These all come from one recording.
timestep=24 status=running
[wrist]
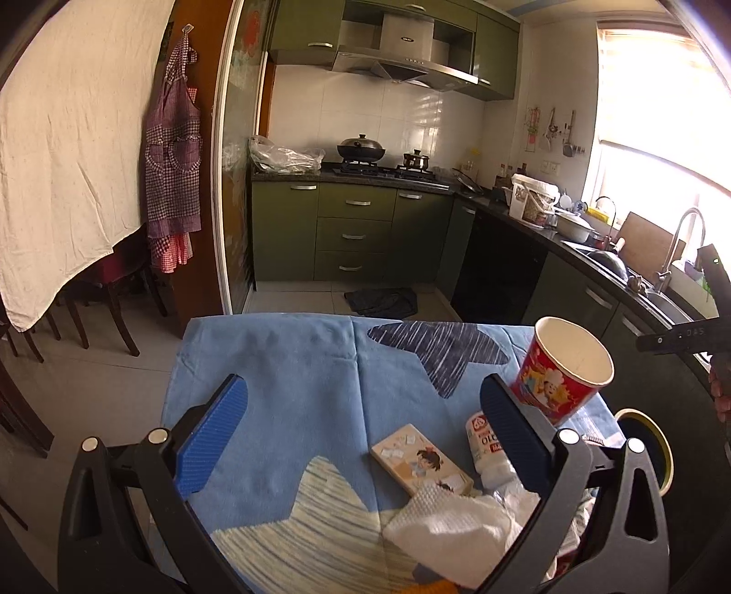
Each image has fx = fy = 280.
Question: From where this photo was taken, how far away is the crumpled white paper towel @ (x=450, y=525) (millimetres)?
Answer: 160 mm

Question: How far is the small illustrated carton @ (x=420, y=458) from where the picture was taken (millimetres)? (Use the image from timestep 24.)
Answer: 247 mm

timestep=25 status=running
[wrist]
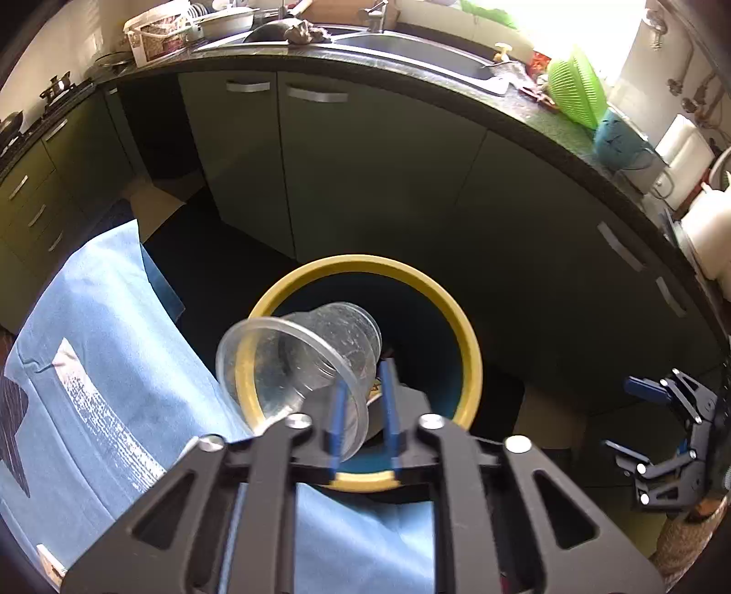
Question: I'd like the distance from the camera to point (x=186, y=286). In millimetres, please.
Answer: 926 mm

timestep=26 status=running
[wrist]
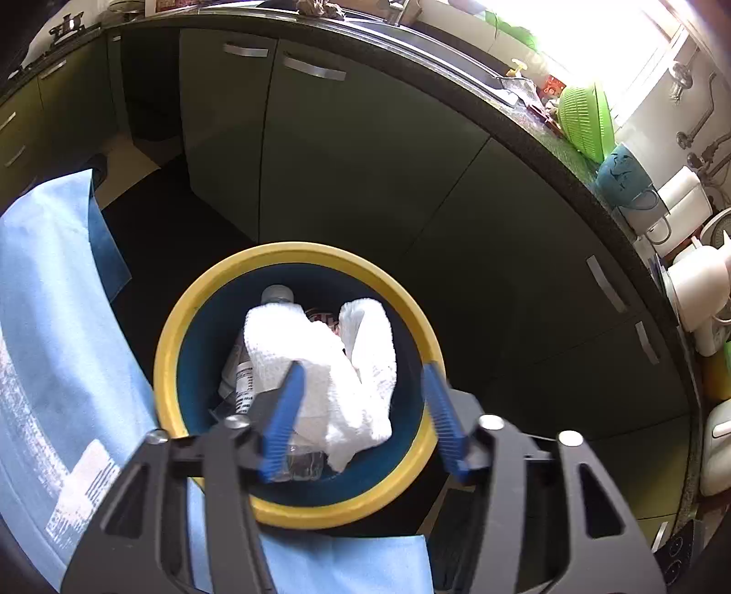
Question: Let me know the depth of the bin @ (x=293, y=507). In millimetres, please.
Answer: 151 mm

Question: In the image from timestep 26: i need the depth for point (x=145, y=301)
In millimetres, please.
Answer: 715 mm

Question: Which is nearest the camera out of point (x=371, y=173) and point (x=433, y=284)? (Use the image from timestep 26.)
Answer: point (x=371, y=173)

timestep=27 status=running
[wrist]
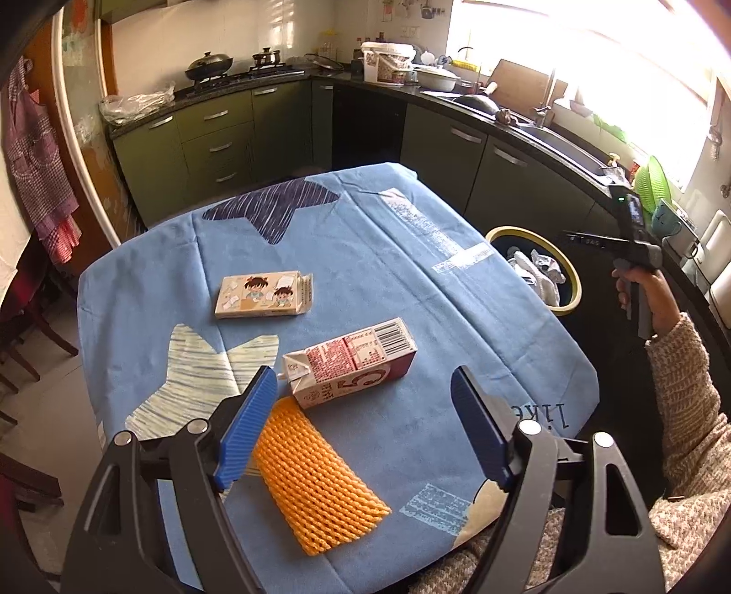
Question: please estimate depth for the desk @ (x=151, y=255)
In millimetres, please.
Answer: 343 mm

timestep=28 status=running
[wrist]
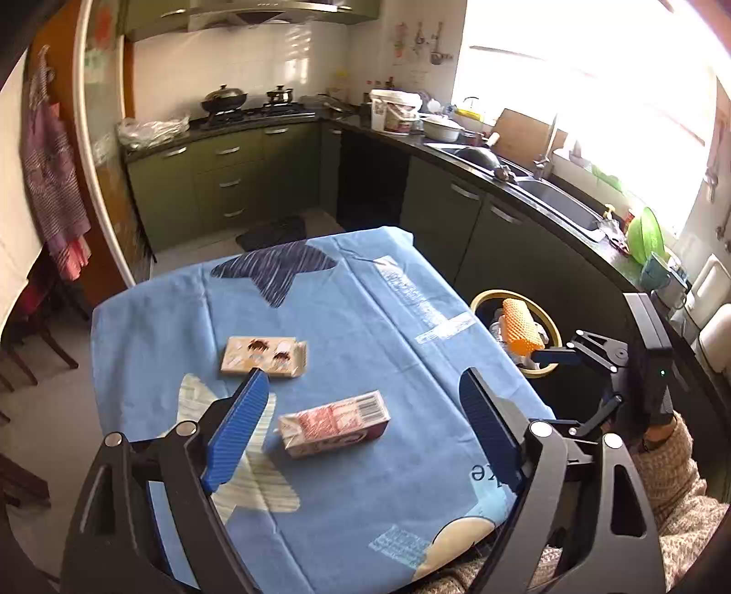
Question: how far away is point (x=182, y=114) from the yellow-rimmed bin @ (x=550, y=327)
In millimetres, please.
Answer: 2381 mm

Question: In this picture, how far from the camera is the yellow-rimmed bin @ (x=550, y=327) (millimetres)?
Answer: 532 mm

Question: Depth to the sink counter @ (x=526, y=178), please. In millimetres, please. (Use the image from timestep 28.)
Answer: 933 mm

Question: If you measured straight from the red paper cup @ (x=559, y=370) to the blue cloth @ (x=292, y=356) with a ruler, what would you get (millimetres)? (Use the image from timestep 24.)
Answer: 330 mm

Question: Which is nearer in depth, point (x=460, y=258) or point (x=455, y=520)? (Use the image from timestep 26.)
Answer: point (x=460, y=258)

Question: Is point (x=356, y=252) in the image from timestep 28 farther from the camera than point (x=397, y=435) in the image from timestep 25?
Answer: yes

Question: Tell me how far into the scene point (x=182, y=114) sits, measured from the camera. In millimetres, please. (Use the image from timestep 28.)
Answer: 1388 mm

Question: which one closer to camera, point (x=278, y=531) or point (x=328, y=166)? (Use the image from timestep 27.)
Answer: point (x=278, y=531)

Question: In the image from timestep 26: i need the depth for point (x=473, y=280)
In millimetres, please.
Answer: 510 mm

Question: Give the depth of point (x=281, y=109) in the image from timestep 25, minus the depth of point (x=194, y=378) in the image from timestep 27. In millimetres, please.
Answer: 216 mm

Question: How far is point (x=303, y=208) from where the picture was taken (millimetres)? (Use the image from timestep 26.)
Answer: 630 mm

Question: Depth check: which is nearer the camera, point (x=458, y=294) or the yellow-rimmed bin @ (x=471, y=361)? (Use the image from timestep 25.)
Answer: the yellow-rimmed bin @ (x=471, y=361)

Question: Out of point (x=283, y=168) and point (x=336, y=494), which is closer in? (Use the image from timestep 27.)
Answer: point (x=336, y=494)

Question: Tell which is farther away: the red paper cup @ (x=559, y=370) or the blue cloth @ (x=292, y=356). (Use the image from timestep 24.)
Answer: the blue cloth

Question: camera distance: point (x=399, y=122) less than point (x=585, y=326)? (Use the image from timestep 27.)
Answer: no

